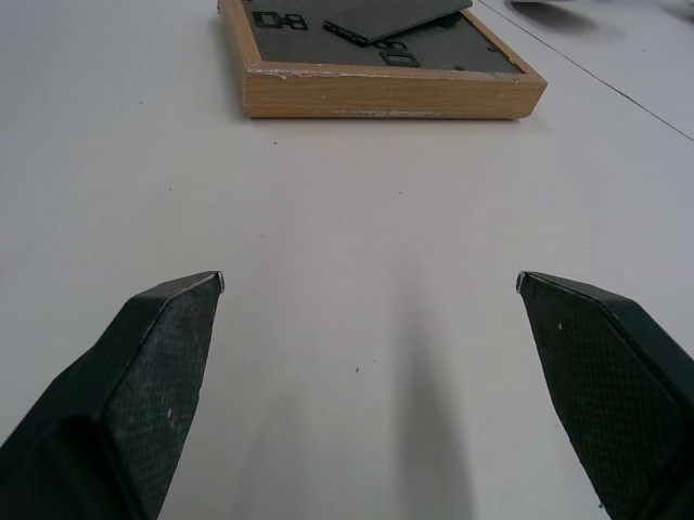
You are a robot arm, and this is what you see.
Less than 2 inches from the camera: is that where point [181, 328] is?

No.

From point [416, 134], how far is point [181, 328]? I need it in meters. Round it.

Somewhere around 0.18 meters.

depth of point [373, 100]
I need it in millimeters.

About 215 millimeters from the camera.

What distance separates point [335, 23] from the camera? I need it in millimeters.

Around 246 millimeters.

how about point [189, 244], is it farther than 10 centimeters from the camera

Yes.

